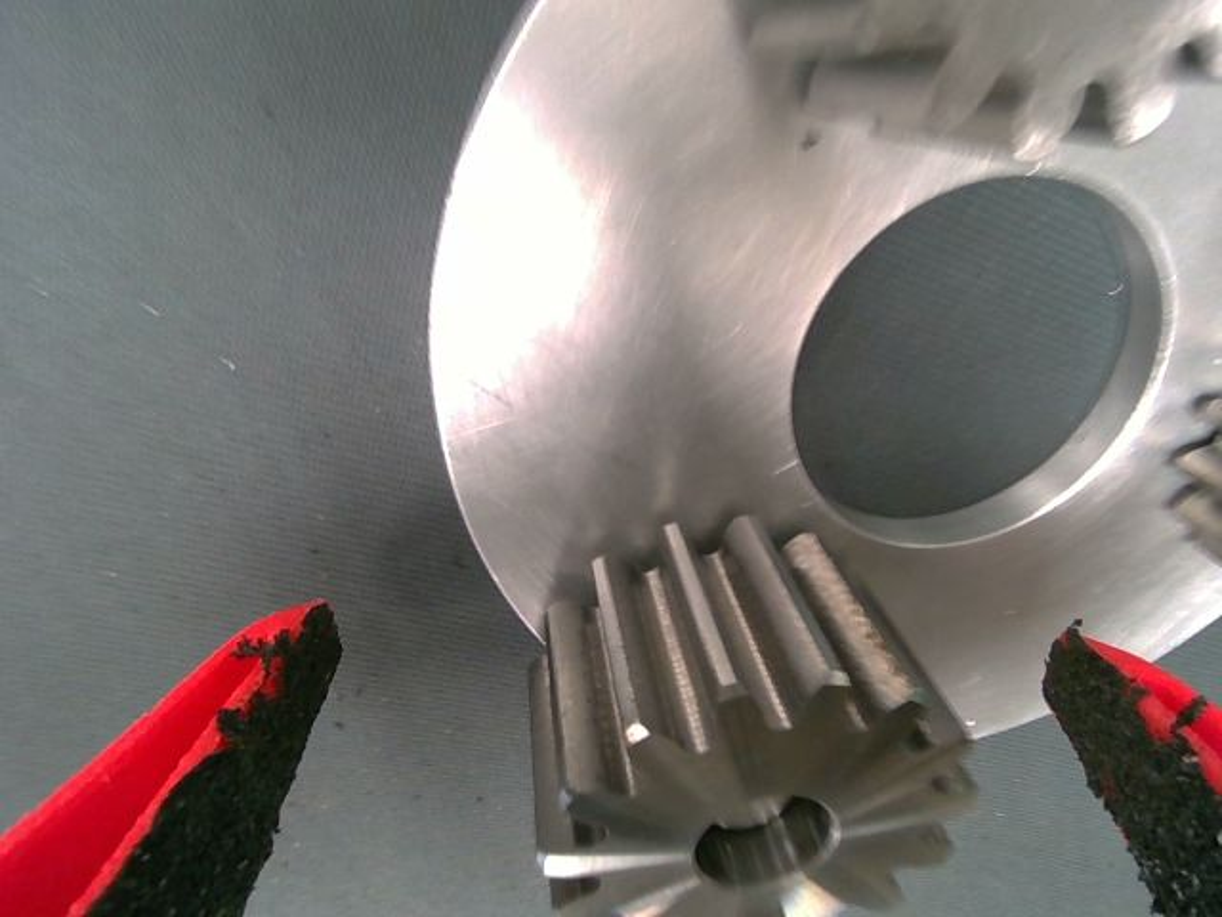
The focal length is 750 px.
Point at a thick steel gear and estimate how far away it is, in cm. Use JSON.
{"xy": [749, 753], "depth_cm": 7.8}
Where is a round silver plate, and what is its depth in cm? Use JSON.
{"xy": [652, 230], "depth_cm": 8.3}
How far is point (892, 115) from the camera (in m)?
0.069
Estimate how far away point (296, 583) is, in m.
0.105
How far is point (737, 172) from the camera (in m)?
0.081
